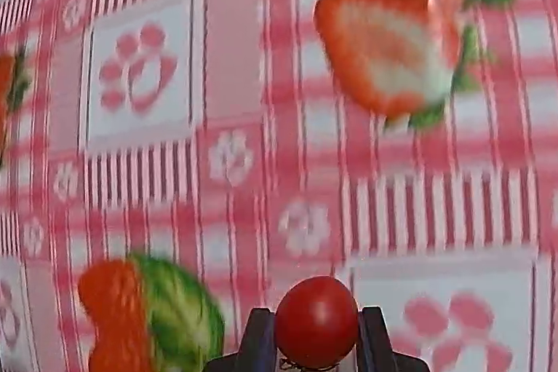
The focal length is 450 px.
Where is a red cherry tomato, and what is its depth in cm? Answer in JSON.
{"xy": [315, 321], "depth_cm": 10.9}
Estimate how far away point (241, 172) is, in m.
0.176
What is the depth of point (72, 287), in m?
0.206
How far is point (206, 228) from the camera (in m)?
0.181
